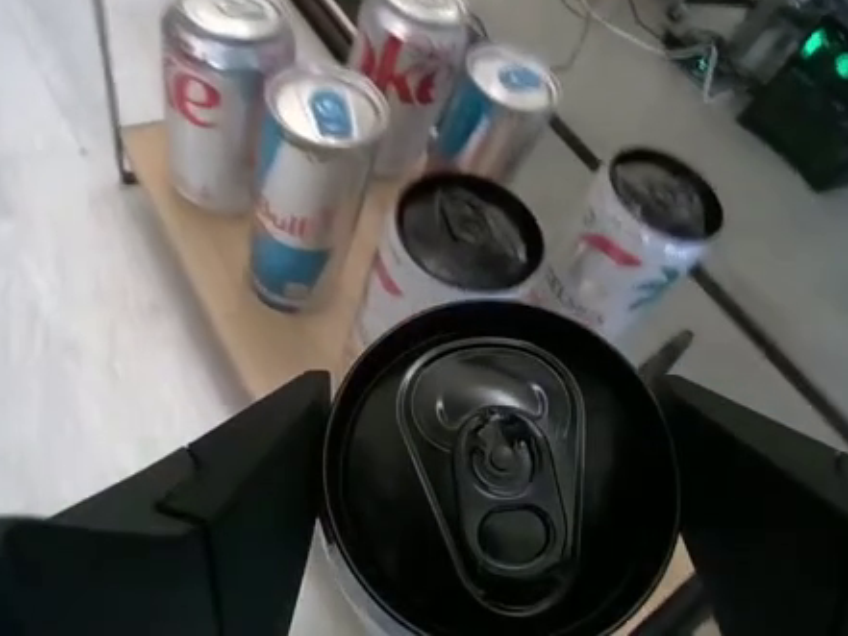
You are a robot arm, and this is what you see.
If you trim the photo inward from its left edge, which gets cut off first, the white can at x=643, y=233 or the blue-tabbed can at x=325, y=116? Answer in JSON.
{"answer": "the blue-tabbed can"}
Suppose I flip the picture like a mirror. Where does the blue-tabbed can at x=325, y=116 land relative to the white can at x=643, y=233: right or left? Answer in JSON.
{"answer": "right"}
